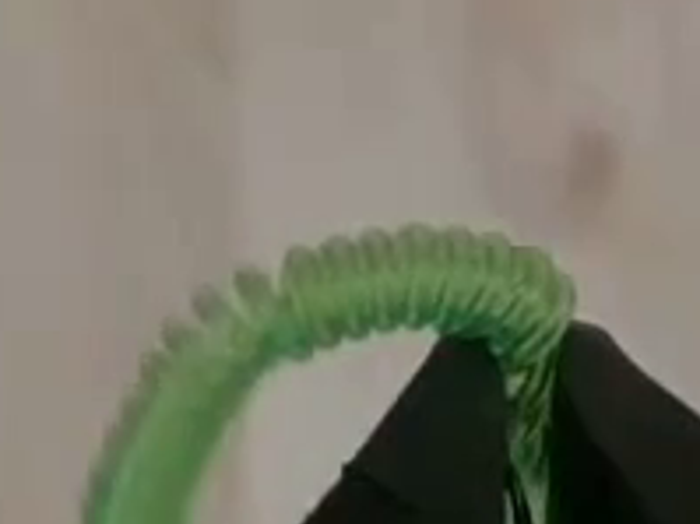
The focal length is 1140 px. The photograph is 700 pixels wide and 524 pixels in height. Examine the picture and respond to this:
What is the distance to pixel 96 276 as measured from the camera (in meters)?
0.24

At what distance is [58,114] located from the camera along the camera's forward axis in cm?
22.2

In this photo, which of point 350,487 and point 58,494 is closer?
point 350,487

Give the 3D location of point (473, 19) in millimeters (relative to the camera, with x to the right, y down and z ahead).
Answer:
(23, -45, 210)

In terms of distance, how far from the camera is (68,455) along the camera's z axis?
255 millimetres

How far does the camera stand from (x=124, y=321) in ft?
0.79

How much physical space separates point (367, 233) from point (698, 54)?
0.239 feet

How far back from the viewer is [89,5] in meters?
0.21

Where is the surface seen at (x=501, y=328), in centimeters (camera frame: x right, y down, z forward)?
(1.4, 0.6, 10.4)

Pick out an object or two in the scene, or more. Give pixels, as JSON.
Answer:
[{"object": "green spring keychain", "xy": [321, 325]}]

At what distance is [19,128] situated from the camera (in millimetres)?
224

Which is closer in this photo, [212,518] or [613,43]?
[613,43]

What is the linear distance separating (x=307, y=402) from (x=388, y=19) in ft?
0.28

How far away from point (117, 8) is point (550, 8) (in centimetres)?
8.1

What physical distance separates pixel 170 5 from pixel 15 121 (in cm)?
3.9

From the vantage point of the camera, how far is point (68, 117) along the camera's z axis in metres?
0.22

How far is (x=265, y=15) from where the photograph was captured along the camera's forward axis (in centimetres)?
21.2
